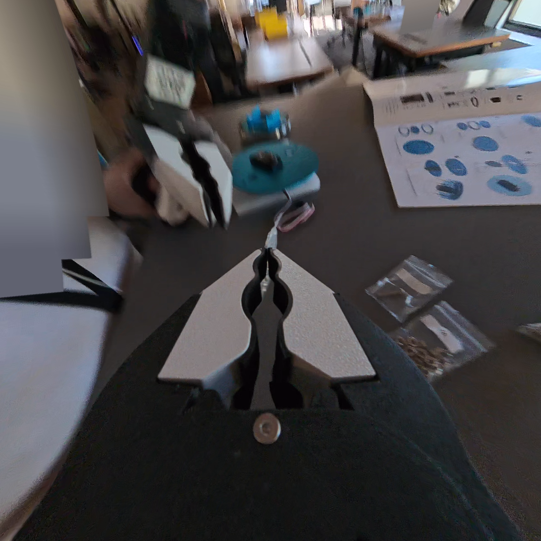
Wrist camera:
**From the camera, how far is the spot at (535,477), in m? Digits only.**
0.123

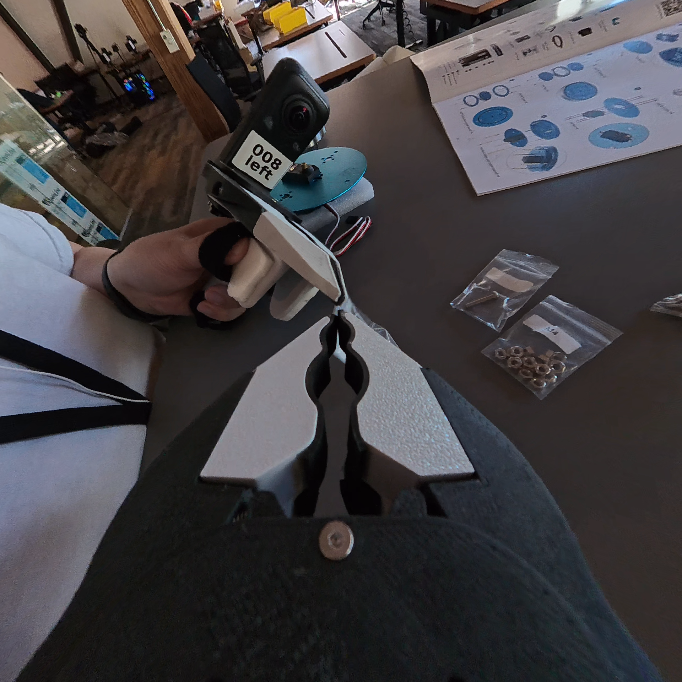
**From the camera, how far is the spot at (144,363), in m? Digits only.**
0.253

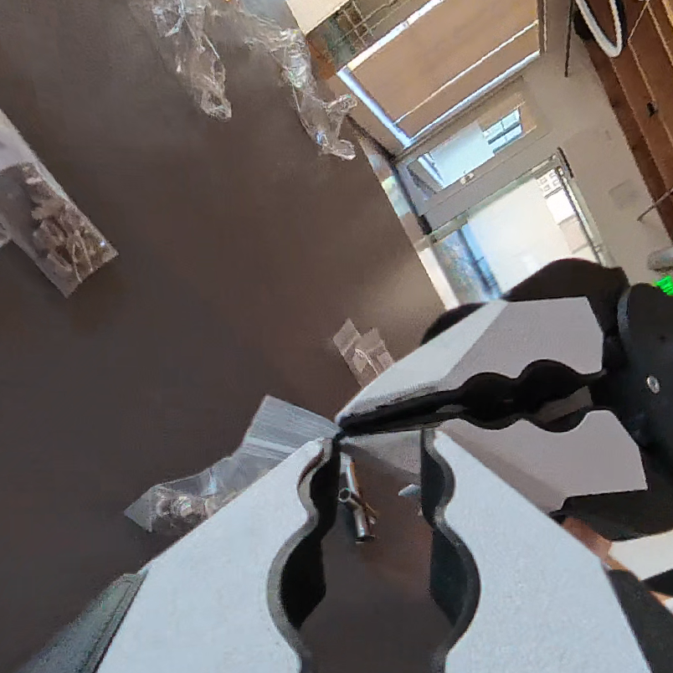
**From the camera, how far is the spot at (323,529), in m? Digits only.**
0.123

